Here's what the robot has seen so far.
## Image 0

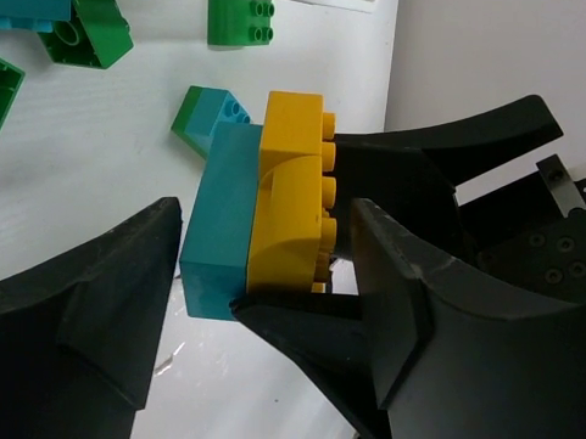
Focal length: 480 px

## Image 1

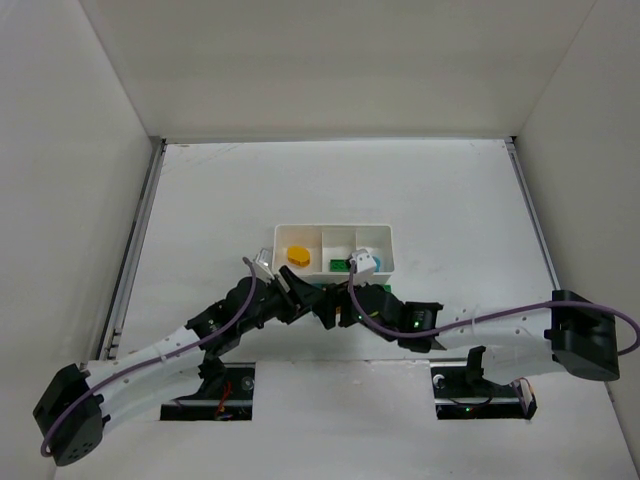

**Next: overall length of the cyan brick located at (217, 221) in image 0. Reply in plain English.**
I'd say 0.069 m.

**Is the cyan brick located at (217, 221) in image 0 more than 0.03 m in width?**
No

